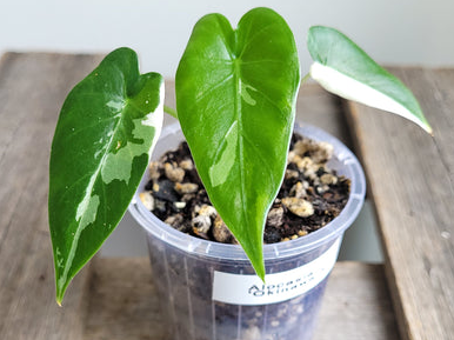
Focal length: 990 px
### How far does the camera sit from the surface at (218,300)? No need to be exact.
Close to 424 mm.

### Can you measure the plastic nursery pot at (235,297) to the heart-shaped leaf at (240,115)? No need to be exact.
Around 94 mm.

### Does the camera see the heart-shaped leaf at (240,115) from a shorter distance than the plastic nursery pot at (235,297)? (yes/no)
Yes

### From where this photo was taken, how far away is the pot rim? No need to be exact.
The pot rim sits about 405 mm away.

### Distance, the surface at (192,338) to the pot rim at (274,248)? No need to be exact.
It comes to 72 mm.

